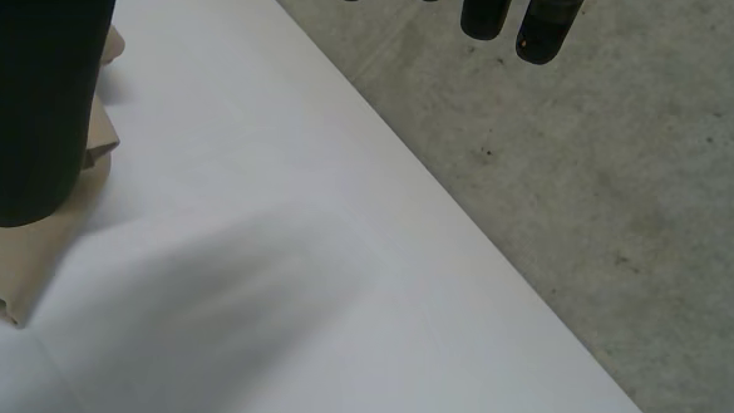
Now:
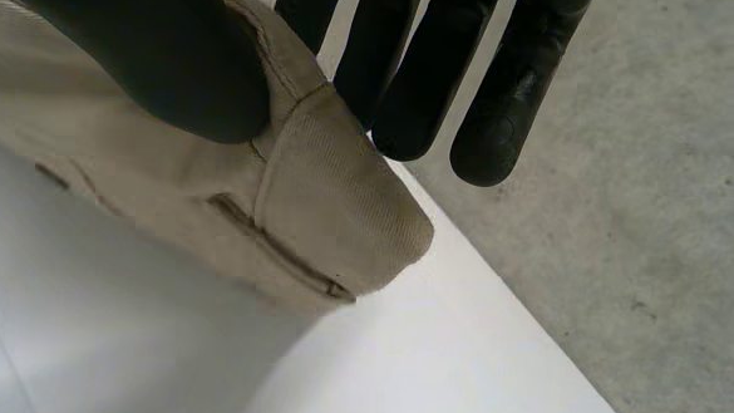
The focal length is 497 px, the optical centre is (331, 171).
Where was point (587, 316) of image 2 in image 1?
[573, 274]
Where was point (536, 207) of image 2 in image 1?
[524, 169]
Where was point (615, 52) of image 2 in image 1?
[602, 13]
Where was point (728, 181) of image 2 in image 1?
[709, 138]
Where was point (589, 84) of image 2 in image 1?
[576, 46]
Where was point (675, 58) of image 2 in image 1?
[661, 19]
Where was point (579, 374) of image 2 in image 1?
[565, 329]
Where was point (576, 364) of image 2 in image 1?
[562, 320]
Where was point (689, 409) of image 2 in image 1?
[667, 357]
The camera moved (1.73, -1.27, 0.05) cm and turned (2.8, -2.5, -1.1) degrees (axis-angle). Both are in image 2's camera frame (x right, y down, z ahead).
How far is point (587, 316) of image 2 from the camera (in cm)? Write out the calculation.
In image 1: (573, 274)
Lens distortion: small
Without the rotation = (573, 274) rotated by (-2.8, 2.5, 1.1) degrees = (601, 307)
Parallax in x = 601 - 587 = 14 px
Pixels from centre = 601 - 331 = 270 px
Depth = (focal length · move right - pixels from centre · move ahead) / parallax = (497 · 1.73 - 270 · 0.05) / 14 = (859.81 - 13.5) / 14 = 846.31 / 14 = 60.5 cm
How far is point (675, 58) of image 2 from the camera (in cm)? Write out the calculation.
In image 1: (661, 19)
Lens distortion: small
Without the rotation = (661, 19) rotated by (-2.8, 2.5, 1.1) degrees = (691, 48)
Parallax in x = 691 - 675 = 16 px
Pixels from centre = 691 - 331 = 360 px
Depth = (focal length · move right - pixels from centre · move ahead) / parallax = (497 · 1.73 - 360 · 0.05) / 16 = (859.81 - 18) / 16 = 841.81 / 16 = 52.6 cm
